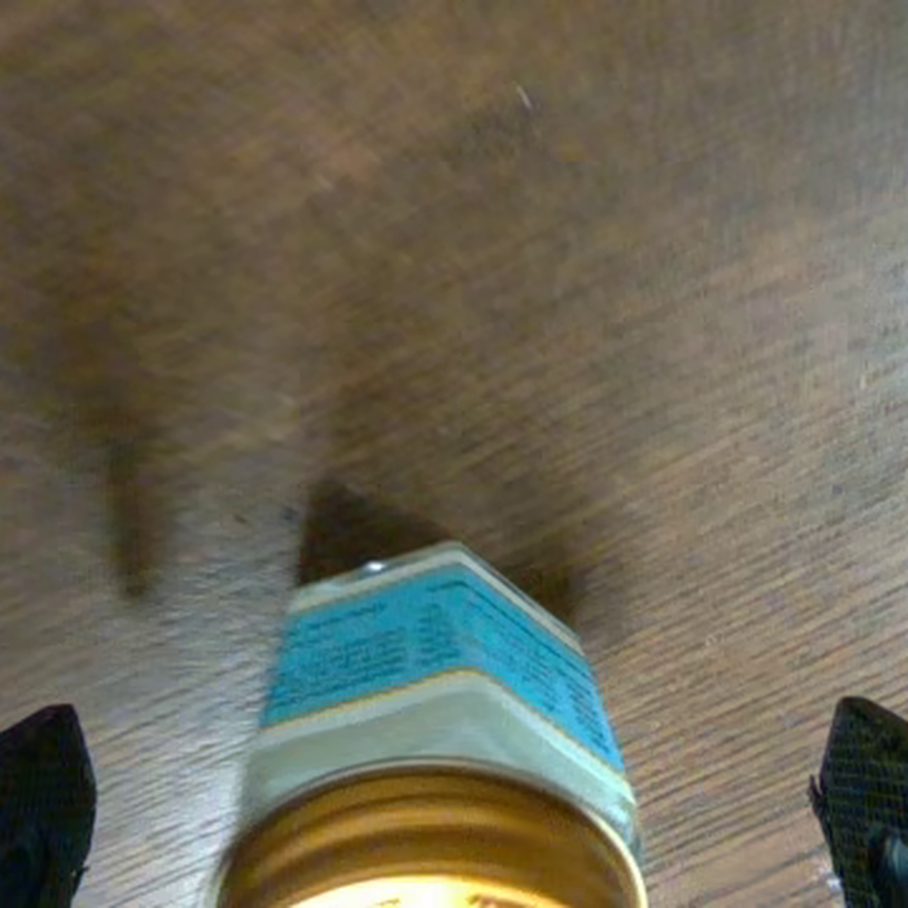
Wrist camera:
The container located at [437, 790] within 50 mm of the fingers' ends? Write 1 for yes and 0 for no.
1

